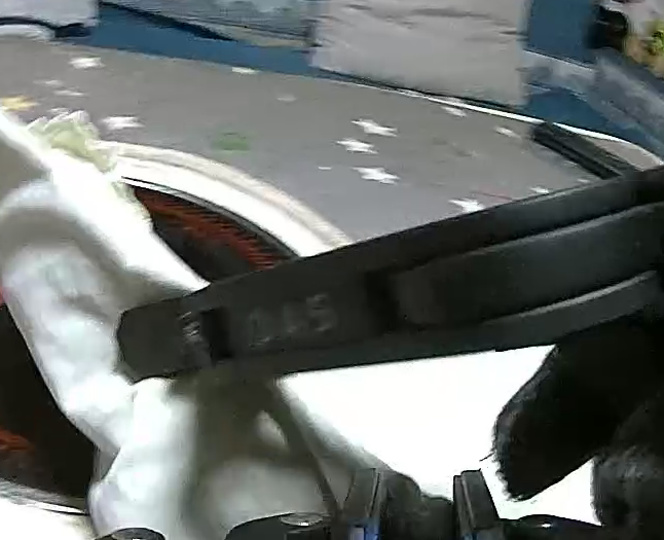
Could you check which is nearer to the camera, the spot at pixel x=31, y=251 or the spot at pixel x=273, y=229?
spot at pixel x=31, y=251
I want to know how far the spot at pixel x=384, y=251 is from the spot at pixel x=70, y=209. (Unit: cm) Round it. Digits only.
13
how far is it the spot at pixel x=640, y=113 to the spot at pixel x=603, y=48
(Unit: cm) Round it. Digits only.
30
How much distance separates the camera from the spot at pixel x=70, y=209? (Unit: cm) Round it. Digits only.
22
